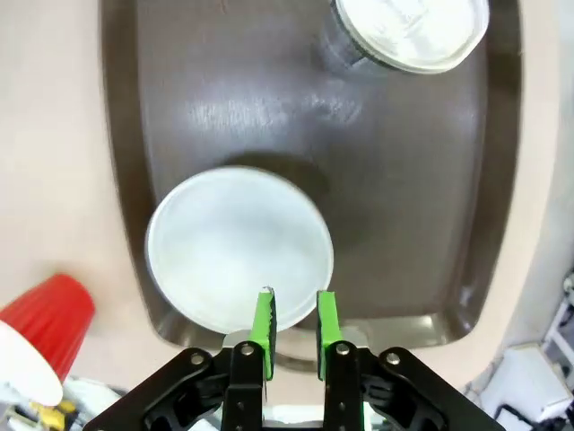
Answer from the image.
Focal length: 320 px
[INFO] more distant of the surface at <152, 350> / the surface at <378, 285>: The surface at <152, 350>.
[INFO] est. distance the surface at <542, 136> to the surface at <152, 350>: 43cm.
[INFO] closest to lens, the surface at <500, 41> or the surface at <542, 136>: The surface at <500, 41>.
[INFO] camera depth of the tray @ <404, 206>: 24cm.
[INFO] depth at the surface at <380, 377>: 9cm.
